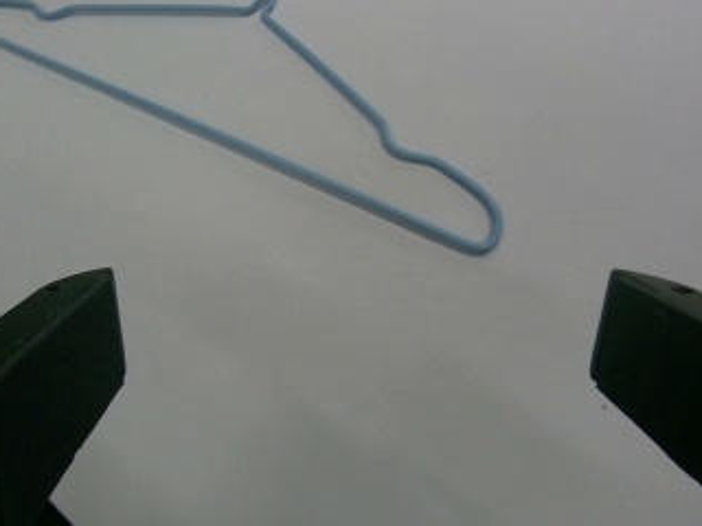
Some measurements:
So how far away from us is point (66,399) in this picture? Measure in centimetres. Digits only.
6.9
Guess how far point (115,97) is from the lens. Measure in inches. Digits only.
10.8
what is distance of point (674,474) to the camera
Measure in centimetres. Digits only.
17.4
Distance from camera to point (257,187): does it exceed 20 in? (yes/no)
no
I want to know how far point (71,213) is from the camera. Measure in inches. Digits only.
9.2
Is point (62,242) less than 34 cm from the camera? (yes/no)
yes
